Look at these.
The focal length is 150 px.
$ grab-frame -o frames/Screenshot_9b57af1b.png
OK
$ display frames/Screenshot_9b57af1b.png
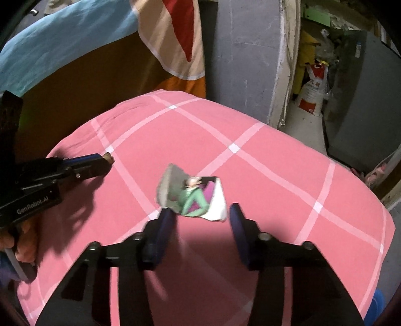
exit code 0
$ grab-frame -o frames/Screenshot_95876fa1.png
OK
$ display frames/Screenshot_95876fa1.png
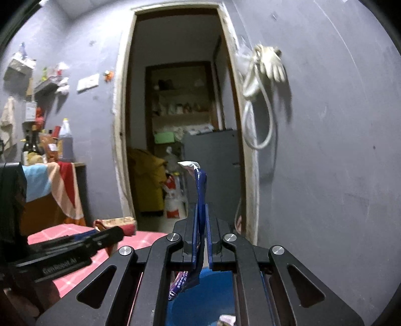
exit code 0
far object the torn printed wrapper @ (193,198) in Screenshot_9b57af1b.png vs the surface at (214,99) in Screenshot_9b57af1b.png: The surface at (214,99) in Screenshot_9b57af1b.png.
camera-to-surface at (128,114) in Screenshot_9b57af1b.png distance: 19.3 cm.
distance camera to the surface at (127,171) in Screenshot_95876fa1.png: 81.0 cm.
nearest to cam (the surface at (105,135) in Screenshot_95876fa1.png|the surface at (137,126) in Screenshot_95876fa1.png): The surface at (105,135) in Screenshot_95876fa1.png.
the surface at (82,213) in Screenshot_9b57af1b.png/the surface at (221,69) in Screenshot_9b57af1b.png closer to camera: The surface at (82,213) in Screenshot_9b57af1b.png.
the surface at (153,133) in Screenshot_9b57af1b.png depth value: 17.2 cm.
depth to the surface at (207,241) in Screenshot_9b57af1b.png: 10.6 cm.
